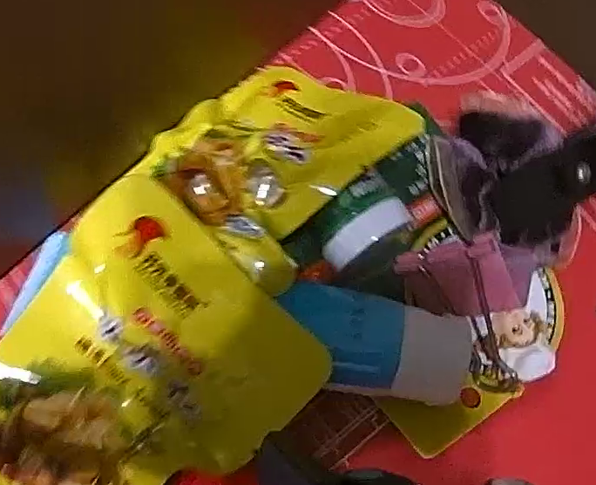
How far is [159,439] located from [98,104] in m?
0.099

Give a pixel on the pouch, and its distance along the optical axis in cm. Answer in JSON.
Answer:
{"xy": [488, 149], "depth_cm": 22.0}

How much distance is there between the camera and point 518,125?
21.9 cm

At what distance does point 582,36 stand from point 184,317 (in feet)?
4.924

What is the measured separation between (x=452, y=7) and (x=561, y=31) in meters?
1.268

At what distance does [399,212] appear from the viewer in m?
0.206

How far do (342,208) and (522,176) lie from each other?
6.2 cm

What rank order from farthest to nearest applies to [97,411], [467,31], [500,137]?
1. [467,31]
2. [500,137]
3. [97,411]

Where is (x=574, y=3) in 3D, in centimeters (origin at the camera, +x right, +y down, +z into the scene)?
(72.3, -58.7, 145.1)

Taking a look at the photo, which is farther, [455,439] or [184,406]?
[455,439]

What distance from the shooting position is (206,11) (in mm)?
200

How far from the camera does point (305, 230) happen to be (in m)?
0.205

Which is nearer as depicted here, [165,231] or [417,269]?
[165,231]

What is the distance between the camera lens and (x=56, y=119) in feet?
0.563

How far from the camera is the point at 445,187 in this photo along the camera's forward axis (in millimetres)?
208

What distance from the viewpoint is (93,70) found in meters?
0.172

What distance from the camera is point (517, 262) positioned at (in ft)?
0.649

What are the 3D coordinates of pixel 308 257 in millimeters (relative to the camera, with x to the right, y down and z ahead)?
(3, 5, 206)
